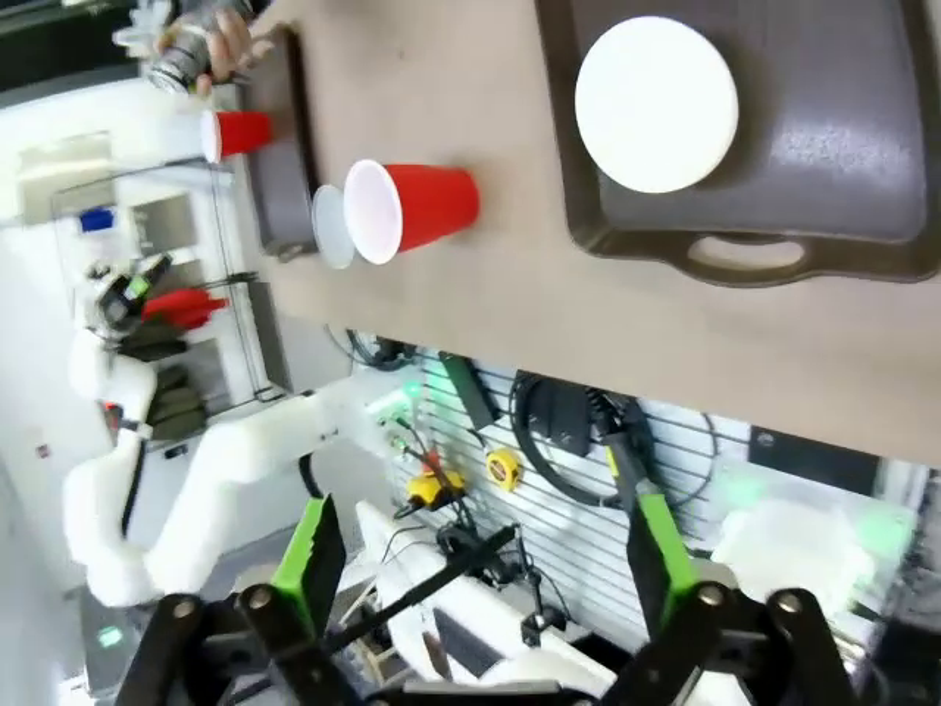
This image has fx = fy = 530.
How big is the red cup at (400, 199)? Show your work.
Physical size ≈ 12.9 cm
Edge pixels: (348, 222), (466, 171)
Apparent size = √((466 - 348)² + (222 - 171)²) = 129 px
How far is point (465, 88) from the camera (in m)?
0.479
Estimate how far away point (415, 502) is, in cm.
96.9
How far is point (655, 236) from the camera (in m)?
0.375
